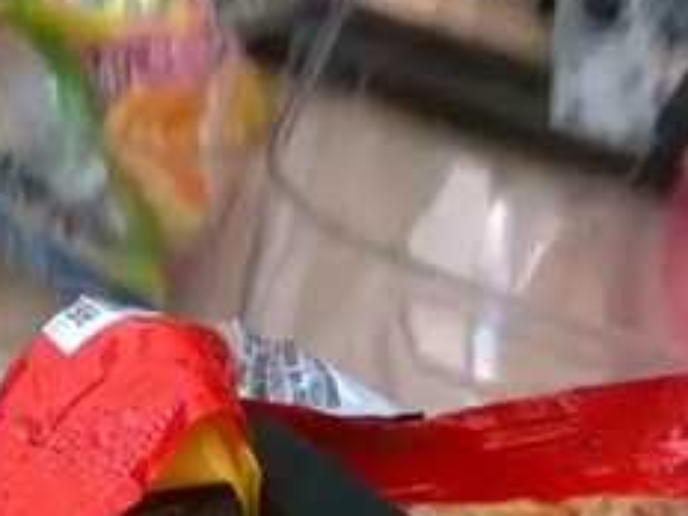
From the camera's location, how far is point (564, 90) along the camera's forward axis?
0.517 m

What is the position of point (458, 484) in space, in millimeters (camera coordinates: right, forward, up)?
(12, 114, -26)

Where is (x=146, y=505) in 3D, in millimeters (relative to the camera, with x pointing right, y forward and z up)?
(-17, 79, -21)

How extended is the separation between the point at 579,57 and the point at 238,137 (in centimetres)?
29.7

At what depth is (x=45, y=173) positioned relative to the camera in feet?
0.969

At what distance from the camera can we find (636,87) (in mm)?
534

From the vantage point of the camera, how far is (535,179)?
19.33 inches

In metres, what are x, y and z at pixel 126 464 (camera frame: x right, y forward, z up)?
(-0.021, 0.092, -0.020)

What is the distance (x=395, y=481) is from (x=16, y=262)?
241mm

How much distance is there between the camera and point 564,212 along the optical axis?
47.7 centimetres

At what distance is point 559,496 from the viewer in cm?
11.7

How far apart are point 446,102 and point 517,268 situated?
10.7 centimetres

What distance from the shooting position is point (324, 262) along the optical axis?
0.391 m

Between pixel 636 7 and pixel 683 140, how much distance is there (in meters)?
0.121

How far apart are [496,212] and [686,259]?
0.281 feet

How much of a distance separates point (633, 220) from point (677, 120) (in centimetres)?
5.3

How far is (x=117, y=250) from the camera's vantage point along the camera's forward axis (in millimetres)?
304

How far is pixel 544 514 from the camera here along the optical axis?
0.379ft
